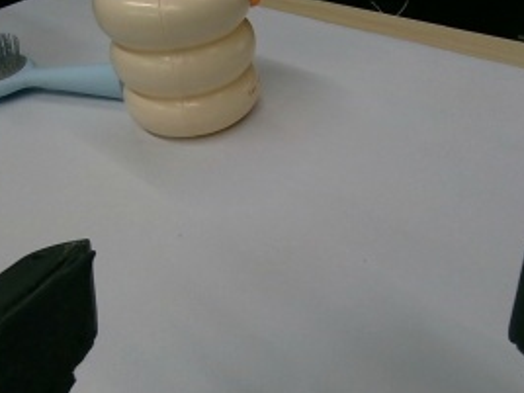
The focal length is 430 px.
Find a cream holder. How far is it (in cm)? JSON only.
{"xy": [178, 30], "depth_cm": 25.0}
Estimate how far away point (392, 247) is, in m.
0.225
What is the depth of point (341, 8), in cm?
51.1
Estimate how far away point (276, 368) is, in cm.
18.5
